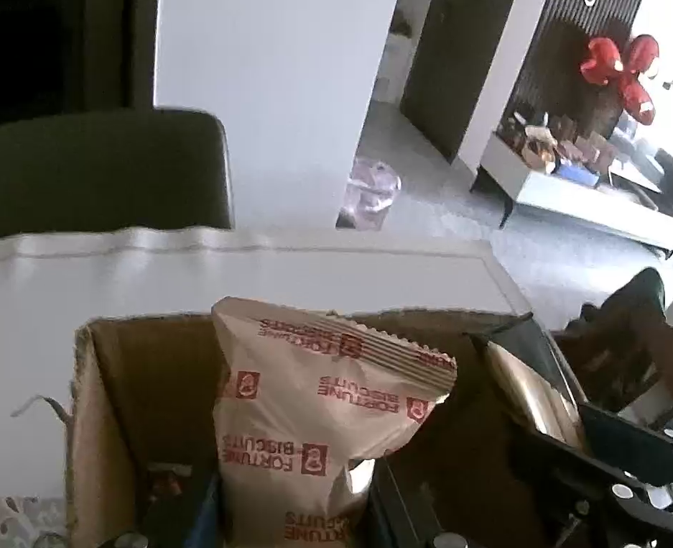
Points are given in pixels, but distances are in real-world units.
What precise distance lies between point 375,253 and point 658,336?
1.348 feet

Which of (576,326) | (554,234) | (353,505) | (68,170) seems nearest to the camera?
(353,505)

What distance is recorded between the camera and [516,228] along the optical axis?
7.507ft

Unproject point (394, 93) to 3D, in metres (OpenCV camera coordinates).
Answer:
(0.476, -1.432, 3.282)

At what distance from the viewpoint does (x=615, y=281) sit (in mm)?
2233

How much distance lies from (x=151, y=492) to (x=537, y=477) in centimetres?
21.4

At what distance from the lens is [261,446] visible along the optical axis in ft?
0.304

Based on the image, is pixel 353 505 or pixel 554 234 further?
pixel 554 234

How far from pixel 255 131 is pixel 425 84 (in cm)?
221.0

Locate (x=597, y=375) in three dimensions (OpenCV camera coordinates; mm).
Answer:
(401, 134, 575)

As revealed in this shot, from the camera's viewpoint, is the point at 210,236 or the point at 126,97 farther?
the point at 126,97

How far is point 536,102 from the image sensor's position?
2.163 meters

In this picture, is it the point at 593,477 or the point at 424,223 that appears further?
the point at 424,223

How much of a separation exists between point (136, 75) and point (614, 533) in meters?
1.202

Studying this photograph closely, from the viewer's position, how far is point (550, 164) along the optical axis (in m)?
1.951

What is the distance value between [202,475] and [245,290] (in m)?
0.327

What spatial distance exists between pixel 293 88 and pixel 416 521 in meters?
1.203

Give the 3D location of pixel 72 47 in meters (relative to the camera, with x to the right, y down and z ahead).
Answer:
(-0.728, -0.701, 1.001)

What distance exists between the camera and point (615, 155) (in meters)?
2.153

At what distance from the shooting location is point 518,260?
6.680 ft

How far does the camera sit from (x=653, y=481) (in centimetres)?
12.1

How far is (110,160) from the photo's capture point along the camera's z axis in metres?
0.428

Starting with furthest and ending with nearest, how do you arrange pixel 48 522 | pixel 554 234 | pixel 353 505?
1. pixel 554 234
2. pixel 48 522
3. pixel 353 505
